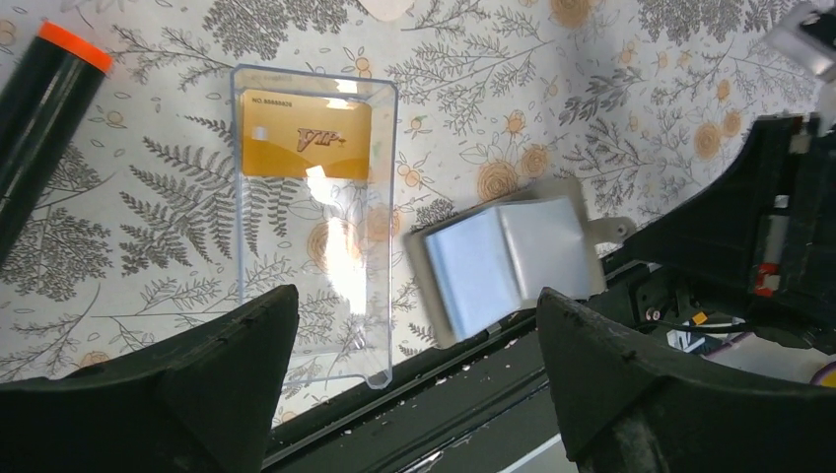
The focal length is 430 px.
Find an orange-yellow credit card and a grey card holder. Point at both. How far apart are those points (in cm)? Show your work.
Orange-yellow credit card: at (306, 133), depth ≈ 29.1 cm
Grey card holder: at (512, 246), depth ≈ 36.5 cm
Difference across the image ≈ 17.6 cm
Depth difference = 36.5 - 29.1 = 7.4 cm
Total distance = √(difference across the image² + depth difference²) = √(17.6² + 7.4²) = 19.1 cm
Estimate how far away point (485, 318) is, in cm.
36.4
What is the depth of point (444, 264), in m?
0.346
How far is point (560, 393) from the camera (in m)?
0.121
